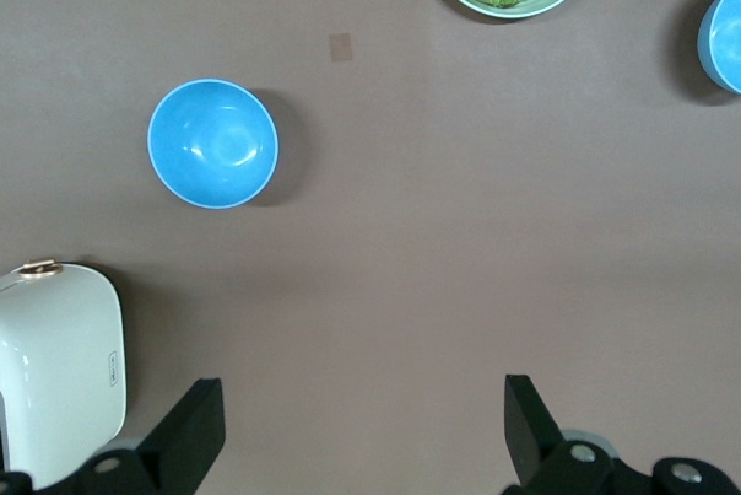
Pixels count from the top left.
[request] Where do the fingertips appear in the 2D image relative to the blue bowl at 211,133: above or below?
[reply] Below.
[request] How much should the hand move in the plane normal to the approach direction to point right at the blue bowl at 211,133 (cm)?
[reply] Left 19.9 centimetres, up 11.1 centimetres.
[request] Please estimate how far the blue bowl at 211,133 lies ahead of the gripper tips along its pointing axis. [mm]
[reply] 381 millimetres.
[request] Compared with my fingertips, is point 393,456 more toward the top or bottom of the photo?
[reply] Bottom.
